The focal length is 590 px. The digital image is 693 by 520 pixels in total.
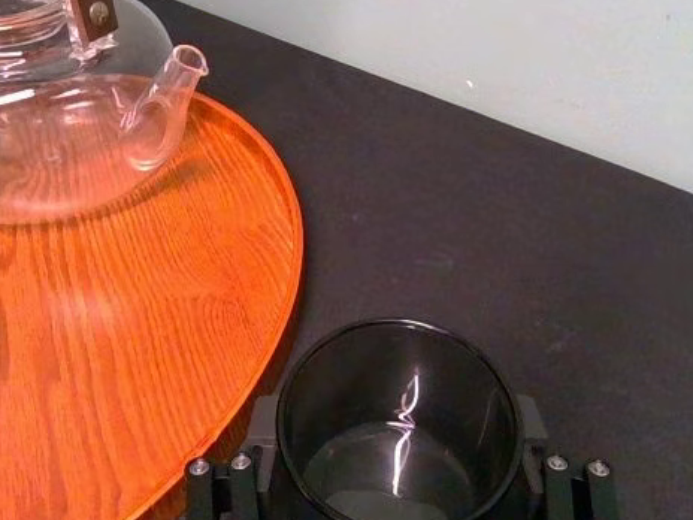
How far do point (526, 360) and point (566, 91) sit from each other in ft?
0.630

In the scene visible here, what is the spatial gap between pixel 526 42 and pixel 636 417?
0.232 meters

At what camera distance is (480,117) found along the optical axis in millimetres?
385

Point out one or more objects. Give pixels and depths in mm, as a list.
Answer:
- tray (42, 365): 236 mm

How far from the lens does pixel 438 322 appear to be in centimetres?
25.7

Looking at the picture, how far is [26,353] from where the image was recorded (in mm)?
240

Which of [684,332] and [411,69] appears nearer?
[684,332]

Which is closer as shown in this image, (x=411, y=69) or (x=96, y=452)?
(x=96, y=452)

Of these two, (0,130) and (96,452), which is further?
(0,130)

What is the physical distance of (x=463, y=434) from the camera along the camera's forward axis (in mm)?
185

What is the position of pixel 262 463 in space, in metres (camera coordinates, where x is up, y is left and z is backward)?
(-0.053, 0.022, -0.157)

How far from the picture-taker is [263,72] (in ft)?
1.396

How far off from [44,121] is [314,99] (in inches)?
7.22

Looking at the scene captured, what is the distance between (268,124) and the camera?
372 millimetres

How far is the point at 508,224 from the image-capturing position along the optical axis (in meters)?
0.306

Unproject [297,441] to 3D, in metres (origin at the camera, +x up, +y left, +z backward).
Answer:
(-0.055, 0.015, -0.181)

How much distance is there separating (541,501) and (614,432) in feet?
0.285

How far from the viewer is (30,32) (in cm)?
25.0
